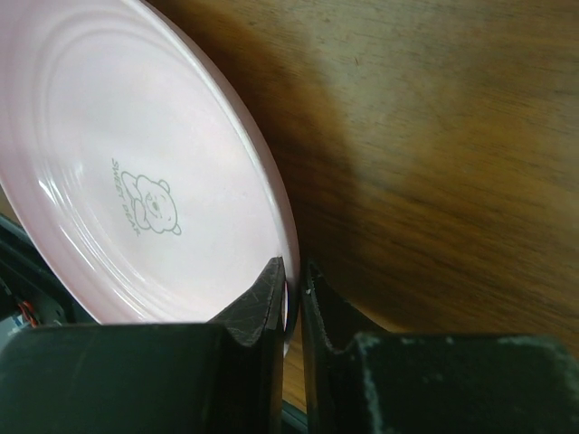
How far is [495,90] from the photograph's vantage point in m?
0.094

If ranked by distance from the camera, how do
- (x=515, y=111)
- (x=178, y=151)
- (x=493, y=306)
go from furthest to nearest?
(x=178, y=151) → (x=493, y=306) → (x=515, y=111)

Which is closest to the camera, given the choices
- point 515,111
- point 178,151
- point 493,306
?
point 515,111

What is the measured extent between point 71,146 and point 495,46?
0.678 ft

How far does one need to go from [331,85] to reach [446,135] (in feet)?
0.129

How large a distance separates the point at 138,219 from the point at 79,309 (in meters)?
0.171

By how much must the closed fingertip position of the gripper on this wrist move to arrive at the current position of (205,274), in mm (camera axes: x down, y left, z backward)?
(9, 45, -34)

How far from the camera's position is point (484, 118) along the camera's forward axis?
9.8 cm

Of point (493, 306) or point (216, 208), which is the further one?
point (216, 208)

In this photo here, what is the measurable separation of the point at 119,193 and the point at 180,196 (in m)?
0.051

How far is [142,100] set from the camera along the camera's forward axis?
5.93 inches

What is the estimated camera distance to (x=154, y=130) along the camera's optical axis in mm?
157

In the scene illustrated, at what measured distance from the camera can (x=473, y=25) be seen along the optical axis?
0.090 meters

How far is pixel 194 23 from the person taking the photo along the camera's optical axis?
130 millimetres

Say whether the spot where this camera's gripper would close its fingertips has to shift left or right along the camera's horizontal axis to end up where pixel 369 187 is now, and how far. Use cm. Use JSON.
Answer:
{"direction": "right", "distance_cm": 2.7}

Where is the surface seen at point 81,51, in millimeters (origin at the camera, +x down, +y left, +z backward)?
(-74, 92, -151)

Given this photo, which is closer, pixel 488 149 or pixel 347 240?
pixel 488 149

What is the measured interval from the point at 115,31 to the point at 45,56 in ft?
0.170

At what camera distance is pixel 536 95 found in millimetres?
90

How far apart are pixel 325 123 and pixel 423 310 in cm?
7.9

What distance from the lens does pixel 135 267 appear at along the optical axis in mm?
221

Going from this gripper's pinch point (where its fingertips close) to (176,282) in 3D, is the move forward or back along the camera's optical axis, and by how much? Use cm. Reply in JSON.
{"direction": "forward", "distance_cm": 5.3}

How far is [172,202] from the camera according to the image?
0.174 m

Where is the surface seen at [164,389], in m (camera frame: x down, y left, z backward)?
(0.014, 0.011, -0.030)

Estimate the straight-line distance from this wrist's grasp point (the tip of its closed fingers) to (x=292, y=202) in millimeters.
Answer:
27

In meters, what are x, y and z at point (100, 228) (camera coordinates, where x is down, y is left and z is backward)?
(0.004, 0.123, -0.222)

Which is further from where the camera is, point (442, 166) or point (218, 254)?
point (218, 254)
